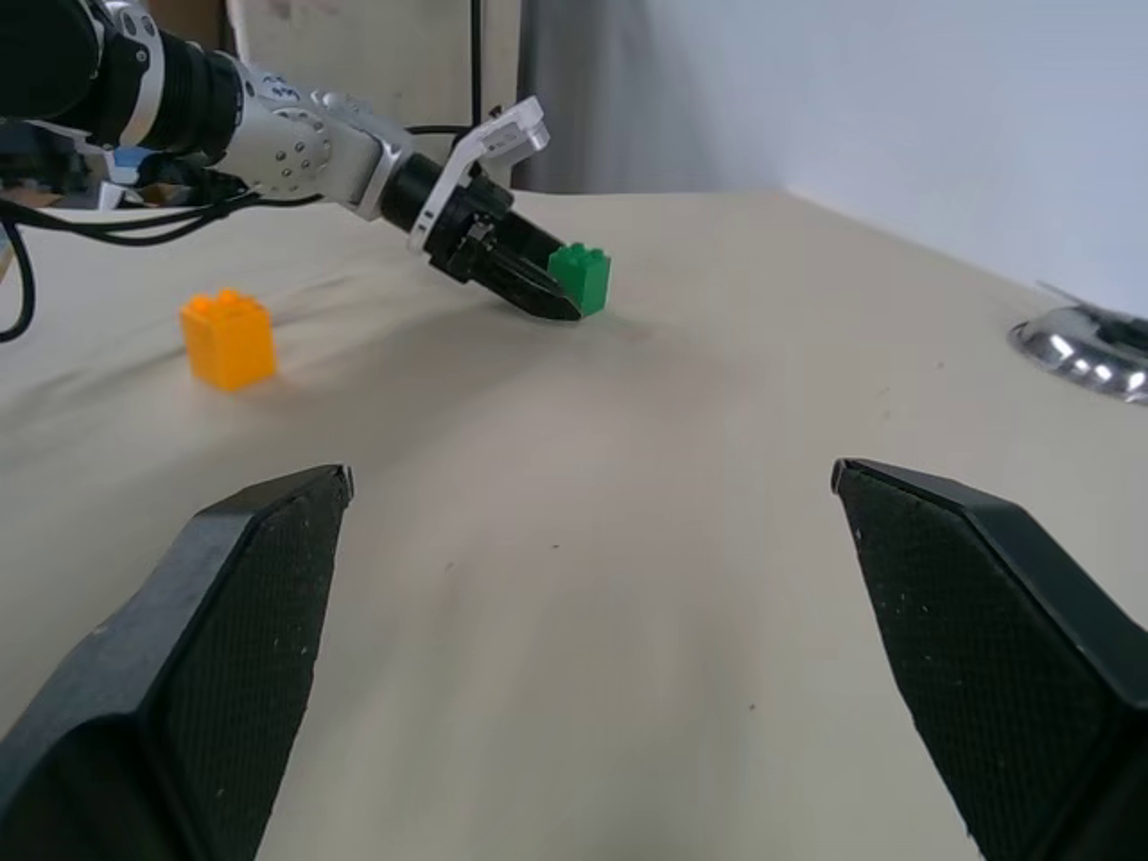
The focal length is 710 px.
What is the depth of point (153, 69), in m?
0.316
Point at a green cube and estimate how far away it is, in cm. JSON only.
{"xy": [582, 278], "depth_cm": 46.2}
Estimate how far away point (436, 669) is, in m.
0.229
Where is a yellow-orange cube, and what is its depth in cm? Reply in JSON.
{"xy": [226, 338], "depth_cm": 34.7}
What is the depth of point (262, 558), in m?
0.073
